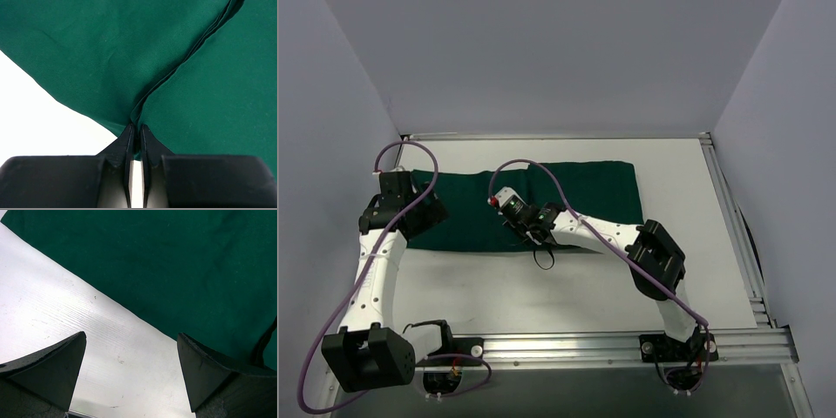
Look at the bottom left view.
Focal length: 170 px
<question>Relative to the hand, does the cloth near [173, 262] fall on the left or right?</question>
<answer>The cloth near [173, 262]? right.</answer>
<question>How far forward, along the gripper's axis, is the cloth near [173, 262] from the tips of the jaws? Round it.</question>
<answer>Around 7 inches forward.</answer>
